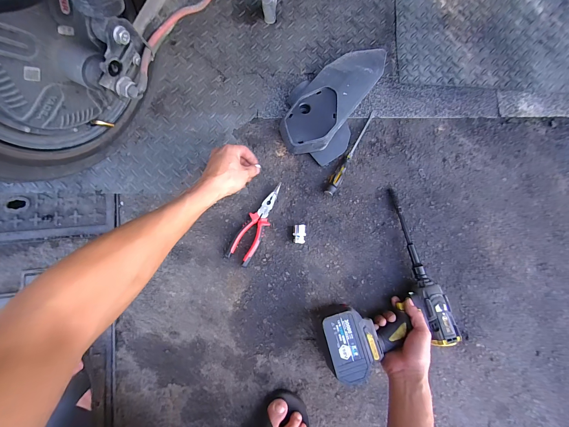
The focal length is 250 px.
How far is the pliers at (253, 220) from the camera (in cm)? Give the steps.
Edge pixels: (281, 182), (227, 257)
Physical span parallel to the image plane ≈ 20.0 cm
Span in pixels = √((281 - 227)² + (257 - 182)²) = 92 px
Depth = focal length × physical span / span in pixels = 250 × 20.0 / 92 = 54.3 cm
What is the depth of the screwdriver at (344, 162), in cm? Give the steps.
Edge pixels: (372, 111), (330, 195)
Physical span parallel to the image plane ≈ 21.3 cm
Span in pixels = √((372 - 330)² + (195 - 111)²) = 94 px
Depth = focal length × physical span / span in pixels = 250 × 21.3 / 94 = 56.6 cm
